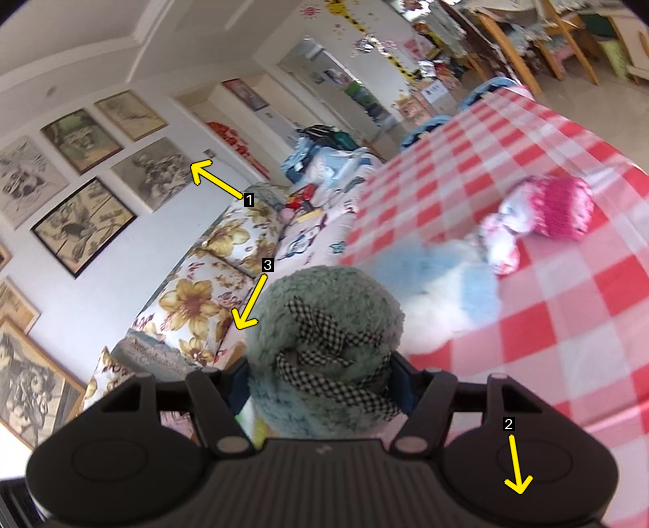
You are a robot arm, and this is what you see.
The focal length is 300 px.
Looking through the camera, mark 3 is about 118 cm away.
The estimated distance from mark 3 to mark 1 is 133 cm.
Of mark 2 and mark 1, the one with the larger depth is mark 1.
